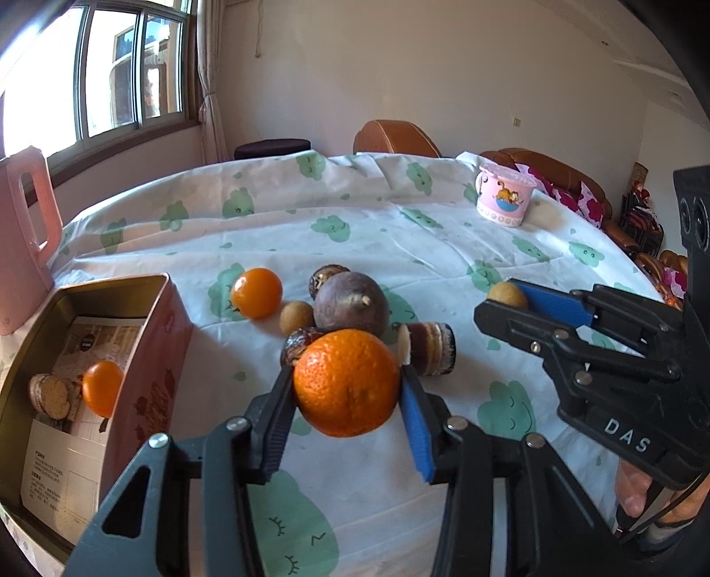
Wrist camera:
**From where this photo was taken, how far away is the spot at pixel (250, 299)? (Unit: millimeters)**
180 millimeters

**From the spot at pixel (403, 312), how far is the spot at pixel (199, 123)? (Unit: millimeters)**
2327 millimeters

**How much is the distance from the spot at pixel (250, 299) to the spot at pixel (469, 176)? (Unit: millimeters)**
461 millimeters

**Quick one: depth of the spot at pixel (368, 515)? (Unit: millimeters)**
99 millimeters

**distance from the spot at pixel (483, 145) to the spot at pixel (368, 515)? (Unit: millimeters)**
2860 millimeters

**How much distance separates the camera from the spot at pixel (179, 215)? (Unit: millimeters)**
296 millimeters

